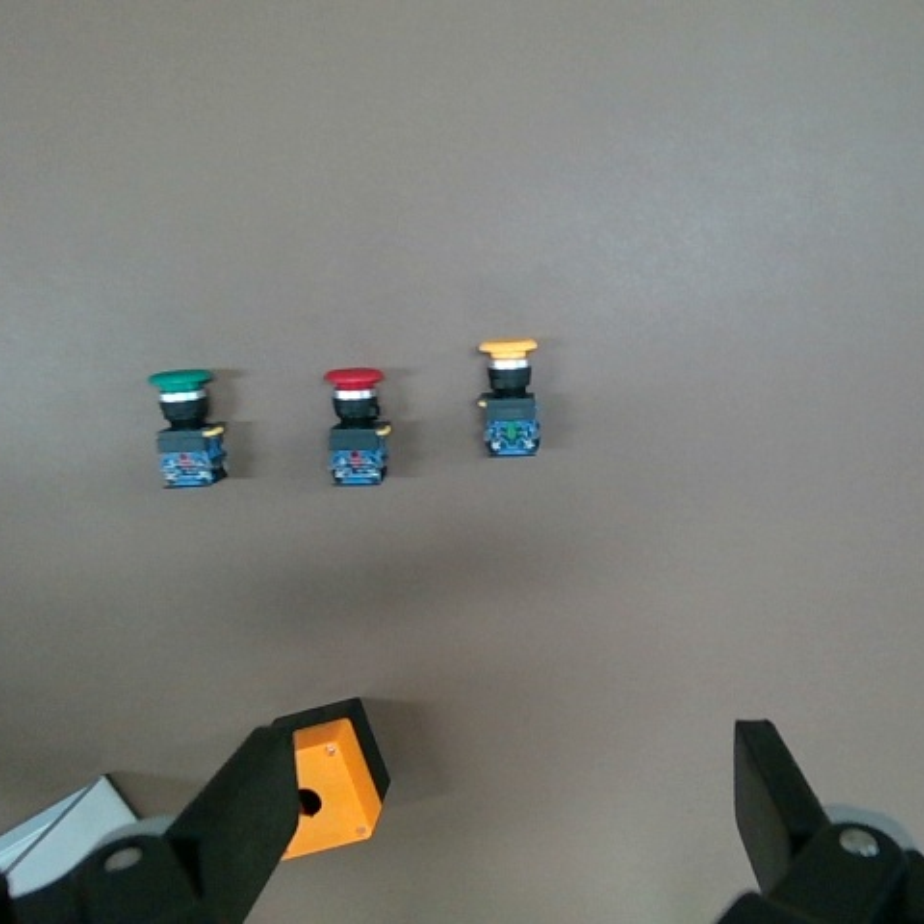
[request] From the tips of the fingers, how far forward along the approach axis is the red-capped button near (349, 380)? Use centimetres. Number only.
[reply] 33.7
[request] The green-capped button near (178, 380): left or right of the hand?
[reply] left
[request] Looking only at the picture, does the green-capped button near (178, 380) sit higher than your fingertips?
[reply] yes
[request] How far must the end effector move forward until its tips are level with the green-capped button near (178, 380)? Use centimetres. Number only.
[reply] 34.1
